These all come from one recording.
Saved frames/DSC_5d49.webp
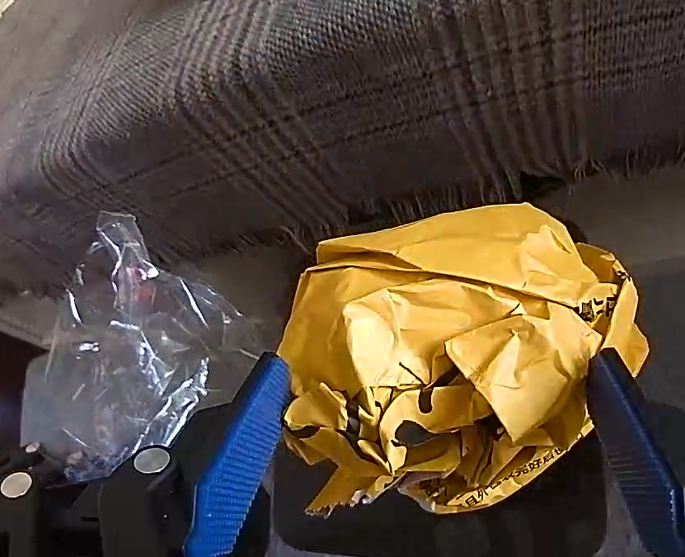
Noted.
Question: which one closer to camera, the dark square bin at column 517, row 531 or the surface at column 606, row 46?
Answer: surface at column 606, row 46

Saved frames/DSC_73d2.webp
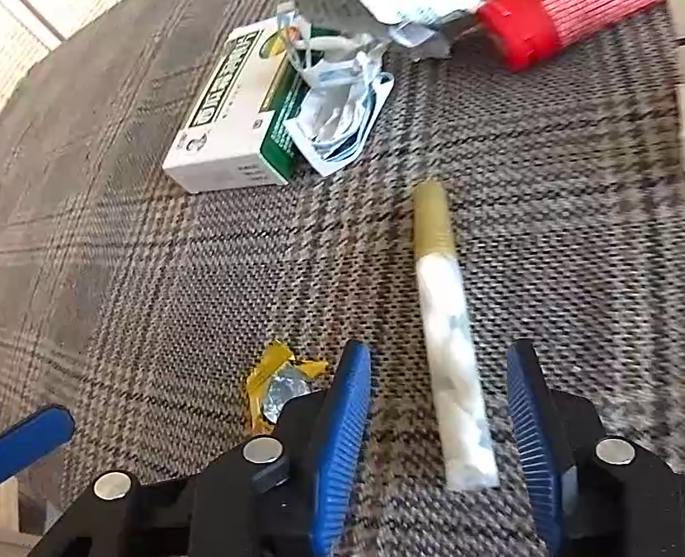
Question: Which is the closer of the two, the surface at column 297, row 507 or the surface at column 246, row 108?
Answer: surface at column 297, row 507

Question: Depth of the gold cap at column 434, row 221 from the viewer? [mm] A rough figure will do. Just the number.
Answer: 162

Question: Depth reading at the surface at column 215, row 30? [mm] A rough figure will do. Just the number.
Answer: 336

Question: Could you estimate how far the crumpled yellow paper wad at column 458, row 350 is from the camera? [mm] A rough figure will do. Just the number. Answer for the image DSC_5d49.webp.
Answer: 108

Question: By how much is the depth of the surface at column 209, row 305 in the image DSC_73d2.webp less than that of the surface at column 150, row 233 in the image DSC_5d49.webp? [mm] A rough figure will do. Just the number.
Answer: 114

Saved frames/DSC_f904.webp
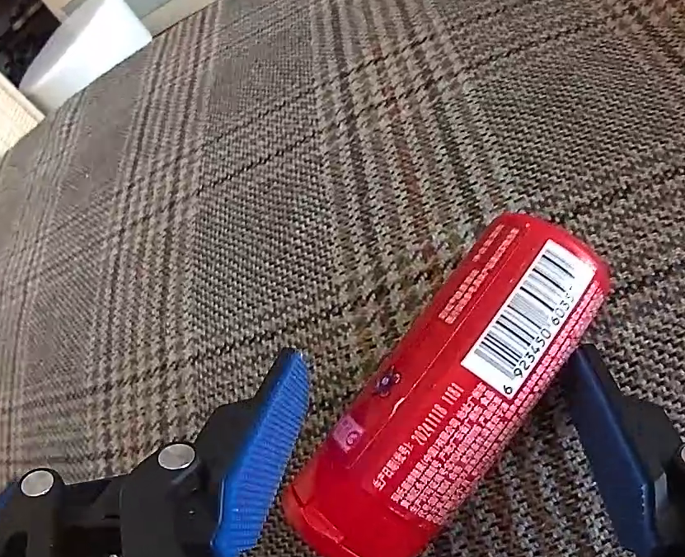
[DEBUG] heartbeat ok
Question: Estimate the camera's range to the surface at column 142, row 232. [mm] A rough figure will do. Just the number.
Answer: 221

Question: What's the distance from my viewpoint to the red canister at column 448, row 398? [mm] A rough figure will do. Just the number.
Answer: 102

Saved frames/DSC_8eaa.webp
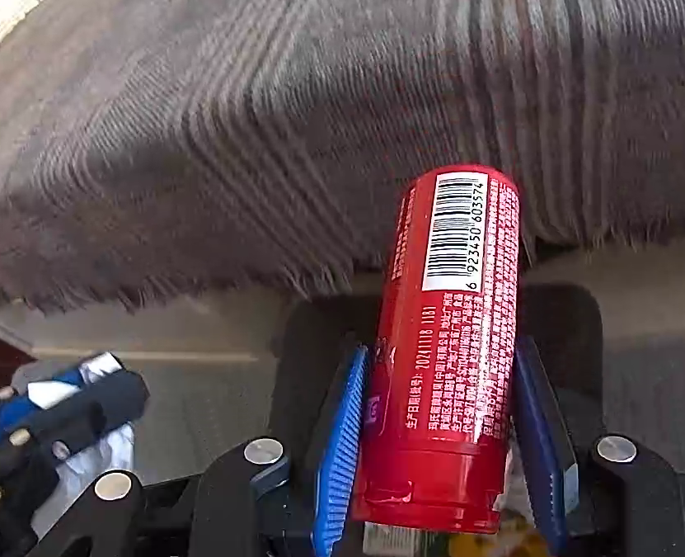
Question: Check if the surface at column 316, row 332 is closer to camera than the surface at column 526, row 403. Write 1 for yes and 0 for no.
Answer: 0

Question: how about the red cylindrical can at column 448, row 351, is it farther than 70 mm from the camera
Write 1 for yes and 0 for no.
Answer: 1

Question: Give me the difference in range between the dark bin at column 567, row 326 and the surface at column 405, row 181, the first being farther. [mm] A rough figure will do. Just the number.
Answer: 35

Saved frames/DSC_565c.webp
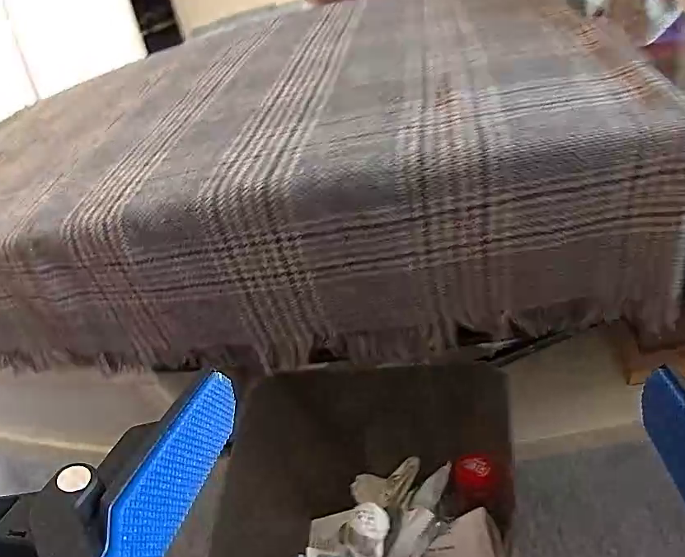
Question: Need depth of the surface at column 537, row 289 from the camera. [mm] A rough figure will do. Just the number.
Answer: 309

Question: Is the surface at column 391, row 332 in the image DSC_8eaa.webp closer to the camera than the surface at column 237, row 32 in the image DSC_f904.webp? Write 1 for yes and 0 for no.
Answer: 1

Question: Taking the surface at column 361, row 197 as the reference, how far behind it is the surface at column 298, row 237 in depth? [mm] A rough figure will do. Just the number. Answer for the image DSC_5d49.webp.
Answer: 44

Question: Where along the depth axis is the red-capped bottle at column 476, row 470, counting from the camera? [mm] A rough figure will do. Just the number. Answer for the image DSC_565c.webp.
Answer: 389

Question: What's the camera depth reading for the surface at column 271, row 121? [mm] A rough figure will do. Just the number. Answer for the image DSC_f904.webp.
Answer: 213

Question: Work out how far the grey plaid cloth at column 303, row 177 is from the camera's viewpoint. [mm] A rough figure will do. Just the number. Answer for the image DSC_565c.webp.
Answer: 280

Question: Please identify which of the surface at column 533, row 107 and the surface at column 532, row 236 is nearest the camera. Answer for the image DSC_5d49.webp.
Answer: surface at column 532, row 236

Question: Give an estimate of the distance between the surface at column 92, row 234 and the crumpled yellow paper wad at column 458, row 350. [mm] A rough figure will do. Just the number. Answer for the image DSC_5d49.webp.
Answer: 303

